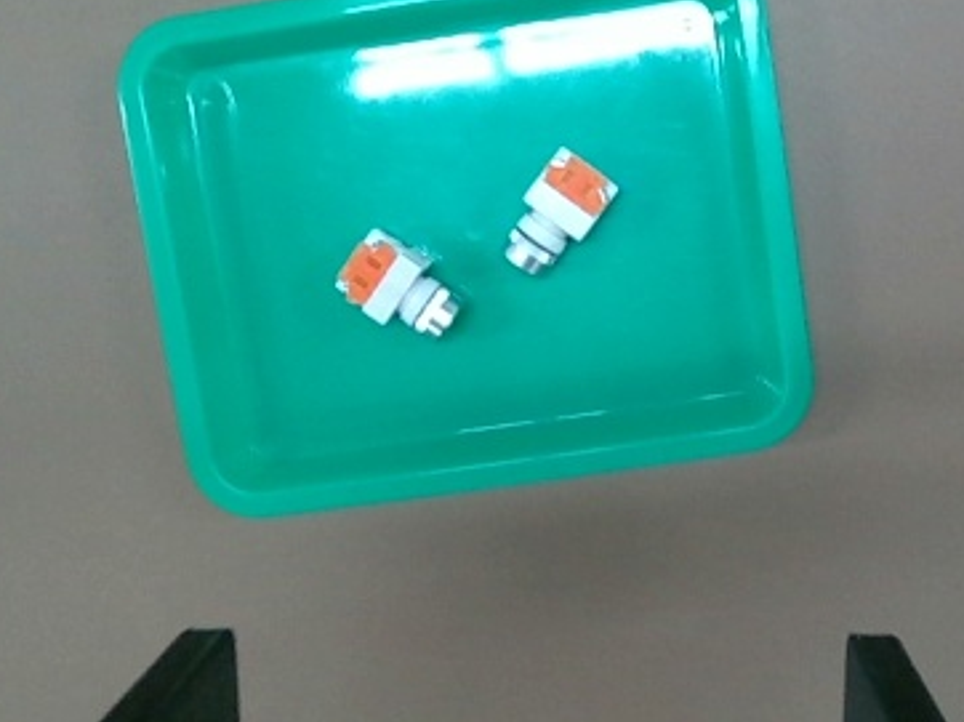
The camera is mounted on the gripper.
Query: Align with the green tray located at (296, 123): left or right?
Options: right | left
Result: left
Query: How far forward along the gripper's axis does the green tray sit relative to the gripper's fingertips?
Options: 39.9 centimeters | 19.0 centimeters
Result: 39.9 centimeters
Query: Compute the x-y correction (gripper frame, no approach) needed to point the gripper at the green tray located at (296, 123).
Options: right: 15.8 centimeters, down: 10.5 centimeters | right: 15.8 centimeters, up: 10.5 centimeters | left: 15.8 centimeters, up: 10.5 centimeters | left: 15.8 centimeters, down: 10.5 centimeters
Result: left: 15.8 centimeters, up: 10.5 centimeters
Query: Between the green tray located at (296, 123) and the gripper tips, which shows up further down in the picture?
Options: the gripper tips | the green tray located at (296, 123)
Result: the gripper tips
